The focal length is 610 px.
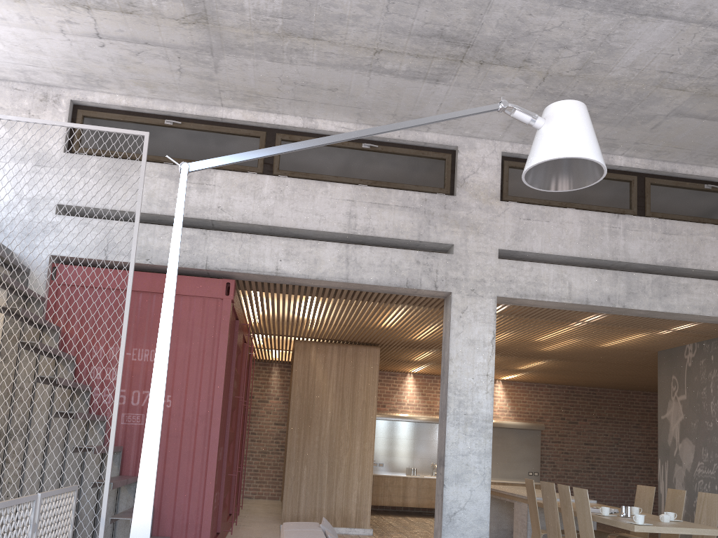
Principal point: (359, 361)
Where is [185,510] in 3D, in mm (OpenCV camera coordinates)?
(-1804, 1548, 6392)

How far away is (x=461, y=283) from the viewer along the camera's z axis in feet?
22.8

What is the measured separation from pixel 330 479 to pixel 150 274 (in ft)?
16.6

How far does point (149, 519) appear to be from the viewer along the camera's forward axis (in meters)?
2.61

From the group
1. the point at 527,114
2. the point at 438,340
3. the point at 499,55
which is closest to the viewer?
the point at 527,114

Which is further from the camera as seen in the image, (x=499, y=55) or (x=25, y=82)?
(x=25, y=82)

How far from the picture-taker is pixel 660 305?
23.7ft

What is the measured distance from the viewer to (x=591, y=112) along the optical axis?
651 centimetres

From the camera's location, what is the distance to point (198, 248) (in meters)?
6.62

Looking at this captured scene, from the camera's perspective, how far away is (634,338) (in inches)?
351

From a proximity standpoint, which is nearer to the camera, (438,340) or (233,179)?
(233,179)

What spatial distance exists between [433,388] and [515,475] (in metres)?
2.77

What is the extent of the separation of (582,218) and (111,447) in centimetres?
569

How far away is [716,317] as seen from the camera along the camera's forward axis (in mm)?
7342

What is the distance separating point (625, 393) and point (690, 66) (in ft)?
36.2

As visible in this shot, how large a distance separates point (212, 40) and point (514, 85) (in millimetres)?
2949

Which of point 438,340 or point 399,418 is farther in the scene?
point 399,418

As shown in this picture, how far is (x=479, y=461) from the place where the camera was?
6.72m

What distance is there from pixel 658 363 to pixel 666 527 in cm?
450

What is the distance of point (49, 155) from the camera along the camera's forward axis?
6.55m

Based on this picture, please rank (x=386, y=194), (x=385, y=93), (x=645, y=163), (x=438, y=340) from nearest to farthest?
(x=385, y=93)
(x=386, y=194)
(x=645, y=163)
(x=438, y=340)

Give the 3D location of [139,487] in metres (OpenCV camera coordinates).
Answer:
(-0.93, 0.54, 2.61)

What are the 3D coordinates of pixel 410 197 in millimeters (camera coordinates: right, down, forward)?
(587, -1873, 7000)
